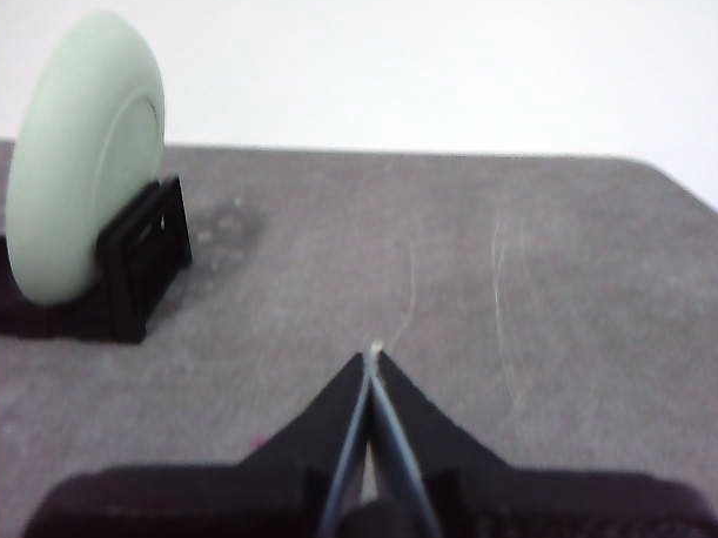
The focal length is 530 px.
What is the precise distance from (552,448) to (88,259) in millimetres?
303

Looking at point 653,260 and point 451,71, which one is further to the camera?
point 451,71

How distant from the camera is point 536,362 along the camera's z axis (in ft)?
1.19

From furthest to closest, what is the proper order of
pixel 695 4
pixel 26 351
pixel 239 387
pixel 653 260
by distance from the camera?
1. pixel 695 4
2. pixel 653 260
3. pixel 26 351
4. pixel 239 387

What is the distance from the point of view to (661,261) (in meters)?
0.49

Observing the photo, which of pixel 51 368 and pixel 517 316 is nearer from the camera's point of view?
pixel 51 368

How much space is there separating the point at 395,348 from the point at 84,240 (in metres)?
0.21

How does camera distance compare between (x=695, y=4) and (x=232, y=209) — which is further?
(x=695, y=4)

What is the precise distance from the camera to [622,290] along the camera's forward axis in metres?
0.44

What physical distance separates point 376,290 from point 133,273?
0.18 metres

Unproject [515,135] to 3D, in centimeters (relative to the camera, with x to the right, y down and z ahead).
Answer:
(21.5, -18.4, 72.3)

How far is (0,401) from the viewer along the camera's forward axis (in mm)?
324

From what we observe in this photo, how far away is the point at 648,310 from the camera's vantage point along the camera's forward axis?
16.53 inches

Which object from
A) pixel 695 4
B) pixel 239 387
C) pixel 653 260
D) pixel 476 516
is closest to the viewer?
pixel 476 516

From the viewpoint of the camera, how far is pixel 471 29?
65.9cm

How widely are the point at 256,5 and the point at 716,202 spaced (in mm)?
691

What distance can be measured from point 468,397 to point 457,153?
485 millimetres

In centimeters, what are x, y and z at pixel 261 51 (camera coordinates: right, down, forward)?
(-12.4, -27.9, 67.9)

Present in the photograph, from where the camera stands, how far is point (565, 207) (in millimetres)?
594

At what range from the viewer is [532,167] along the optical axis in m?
0.71

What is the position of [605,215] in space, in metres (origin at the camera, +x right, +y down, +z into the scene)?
(0.271, -0.059, 0.577)

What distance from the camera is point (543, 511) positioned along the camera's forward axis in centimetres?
5.3

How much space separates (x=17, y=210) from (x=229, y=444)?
0.549ft
